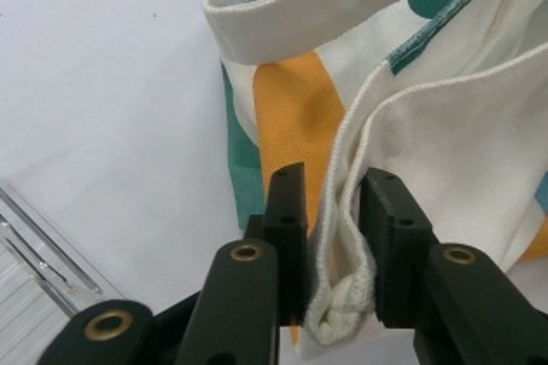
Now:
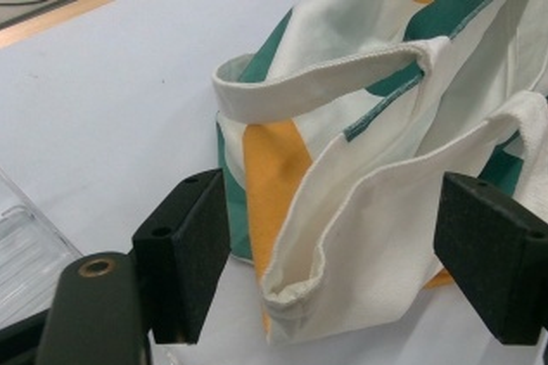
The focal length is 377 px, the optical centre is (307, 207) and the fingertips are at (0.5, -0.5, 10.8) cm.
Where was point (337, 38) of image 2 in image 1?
out of view
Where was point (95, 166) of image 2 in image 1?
[78, 126]
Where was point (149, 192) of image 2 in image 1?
[144, 156]
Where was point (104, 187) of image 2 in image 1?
[90, 151]
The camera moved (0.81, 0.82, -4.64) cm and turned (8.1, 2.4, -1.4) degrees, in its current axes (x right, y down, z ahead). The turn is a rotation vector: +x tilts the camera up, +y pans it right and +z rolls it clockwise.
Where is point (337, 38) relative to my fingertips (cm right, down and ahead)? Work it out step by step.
Match in image 1: out of view, so can't triangulate
Depth ~ 27.7 cm
Right of the camera = (x - centre x) * depth / focal length = (337 - 307) * 27.7 / 377 = 2.2 cm
Down from the camera = (y - centre y) * depth / focal length = (38 - 207) * 27.7 / 377 = -12.4 cm
Offset = (right, down, depth) - fingertips = (2.2, -12.4, 27.7) - (0.5, -0.5, 10.8) = (1.7, -11.9, 16.9) cm
Between the fingers? no
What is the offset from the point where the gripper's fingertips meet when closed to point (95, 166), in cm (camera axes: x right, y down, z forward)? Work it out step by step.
Match in image 1: (78, 126)
Lens distortion: small
Corrected for the turn = (78, 126) rotated by (-8.1, -2.4, 1.4) degrees = (62, 173)
Parallax in x = 62 - 95 = -33 px
Pixels from centre = 62 - 307 = -245 px
Depth = (focal length * move right - pixels from centre * move ahead) / parallax = (377 * 0.81 - (-245) * (-4.64)) / (-33) = (305.37 - 1136.8) / (-33) = -831.43 / (-33) = 25.2 cm
Right of the camera ~ -14.3 cm
Down from the camera ~ -2.8 cm
Offset = (right, down, depth) - fingertips = (-14.3, -2.8, 25.2) - (0.5, -0.5, 10.8) = (-14.8, -2.3, 14.4) cm
Between the fingers? no
